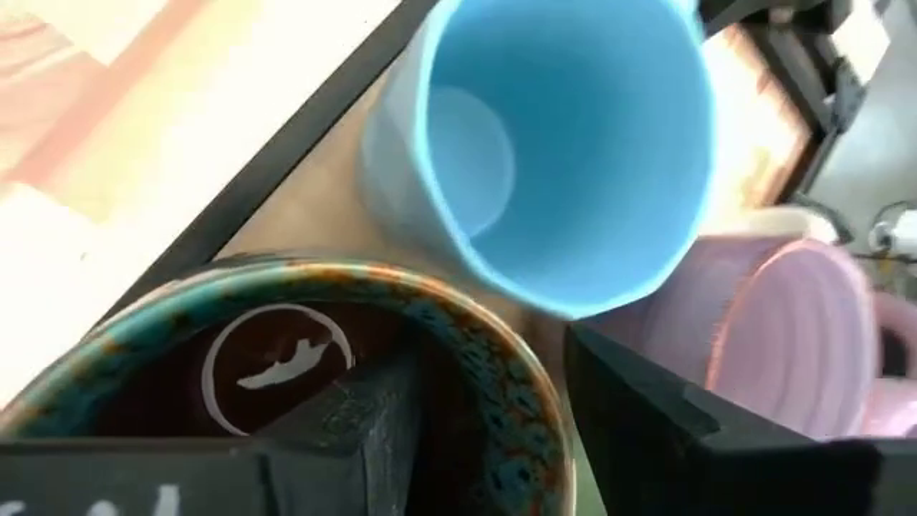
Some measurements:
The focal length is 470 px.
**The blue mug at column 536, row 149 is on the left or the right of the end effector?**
right

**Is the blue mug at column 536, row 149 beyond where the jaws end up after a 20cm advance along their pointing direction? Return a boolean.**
False

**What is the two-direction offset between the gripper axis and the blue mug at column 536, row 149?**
Right by 2.2cm; up by 3.2cm

